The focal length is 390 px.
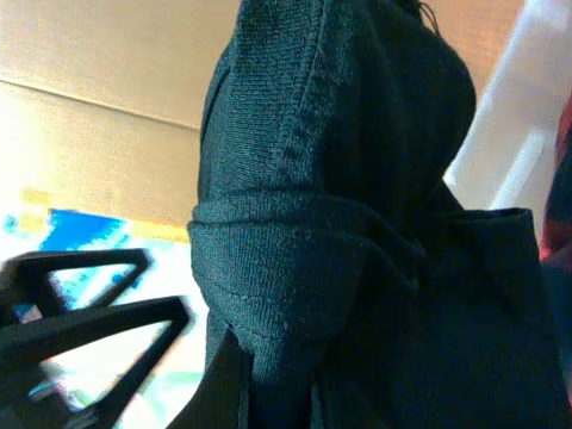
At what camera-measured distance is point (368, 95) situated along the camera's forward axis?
0.09 metres

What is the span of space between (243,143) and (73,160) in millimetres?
729

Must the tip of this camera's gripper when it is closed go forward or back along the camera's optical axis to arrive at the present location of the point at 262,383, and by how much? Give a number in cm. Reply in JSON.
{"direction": "back", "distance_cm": 2.3}

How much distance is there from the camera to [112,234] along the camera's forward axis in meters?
0.79

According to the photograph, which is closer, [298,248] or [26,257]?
[298,248]

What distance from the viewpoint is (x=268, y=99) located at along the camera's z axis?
0.264 feet

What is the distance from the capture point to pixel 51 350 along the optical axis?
14.9 centimetres

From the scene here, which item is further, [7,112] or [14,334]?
[7,112]

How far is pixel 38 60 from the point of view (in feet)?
2.01

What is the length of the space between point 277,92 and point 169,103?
2.193 feet

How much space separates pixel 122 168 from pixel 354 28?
0.73 metres

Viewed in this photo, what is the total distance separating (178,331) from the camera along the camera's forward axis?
0.18 m

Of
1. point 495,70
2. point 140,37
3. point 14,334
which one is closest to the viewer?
point 14,334

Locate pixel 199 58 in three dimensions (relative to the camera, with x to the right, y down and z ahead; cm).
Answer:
(-15.0, -27.0, 66.5)

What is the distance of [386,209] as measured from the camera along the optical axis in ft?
0.33

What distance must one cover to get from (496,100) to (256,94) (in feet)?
1.23

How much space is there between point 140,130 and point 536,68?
1.997 feet

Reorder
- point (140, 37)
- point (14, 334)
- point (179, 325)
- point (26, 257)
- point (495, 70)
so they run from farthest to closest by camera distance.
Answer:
point (140, 37), point (495, 70), point (26, 257), point (179, 325), point (14, 334)

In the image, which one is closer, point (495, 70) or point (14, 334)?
point (14, 334)

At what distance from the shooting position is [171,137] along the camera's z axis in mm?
722

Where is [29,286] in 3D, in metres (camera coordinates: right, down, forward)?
(-0.158, 0.044, 0.235)

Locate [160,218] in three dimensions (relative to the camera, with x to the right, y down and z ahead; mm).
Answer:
(-260, 8, 798)

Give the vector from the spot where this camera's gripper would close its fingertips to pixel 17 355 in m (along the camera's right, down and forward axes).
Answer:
(-0.100, 0.019, 0.049)

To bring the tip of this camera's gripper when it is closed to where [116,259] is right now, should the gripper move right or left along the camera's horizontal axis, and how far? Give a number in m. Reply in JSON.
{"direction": "left", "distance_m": 0.112}

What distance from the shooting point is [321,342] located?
0.07 metres

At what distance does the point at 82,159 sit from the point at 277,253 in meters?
0.74

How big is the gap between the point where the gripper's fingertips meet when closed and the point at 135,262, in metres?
0.20
